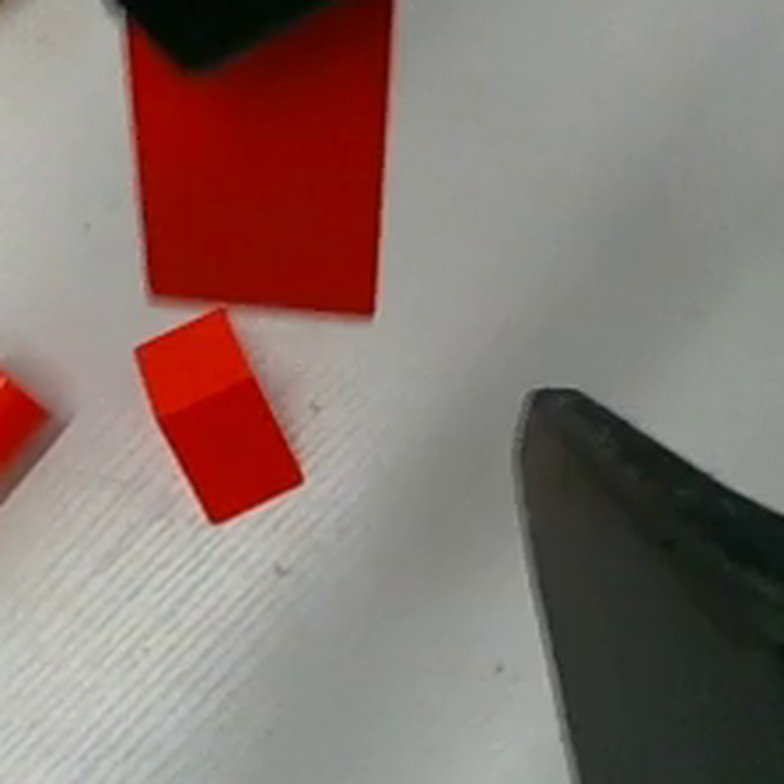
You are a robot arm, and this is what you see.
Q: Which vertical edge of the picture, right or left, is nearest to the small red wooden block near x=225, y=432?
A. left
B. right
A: A
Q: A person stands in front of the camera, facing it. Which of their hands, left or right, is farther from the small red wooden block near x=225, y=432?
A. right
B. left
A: B
